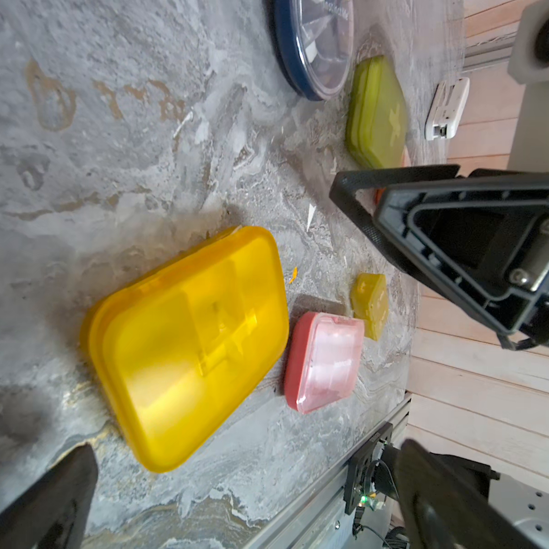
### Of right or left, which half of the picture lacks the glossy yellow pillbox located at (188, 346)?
right

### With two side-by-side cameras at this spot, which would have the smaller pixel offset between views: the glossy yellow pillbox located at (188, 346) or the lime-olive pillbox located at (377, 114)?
the lime-olive pillbox

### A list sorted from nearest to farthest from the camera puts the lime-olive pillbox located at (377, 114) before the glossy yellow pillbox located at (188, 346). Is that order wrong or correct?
wrong

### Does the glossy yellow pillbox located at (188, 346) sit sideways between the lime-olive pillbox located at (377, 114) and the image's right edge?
no

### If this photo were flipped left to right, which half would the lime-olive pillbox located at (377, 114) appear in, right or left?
left

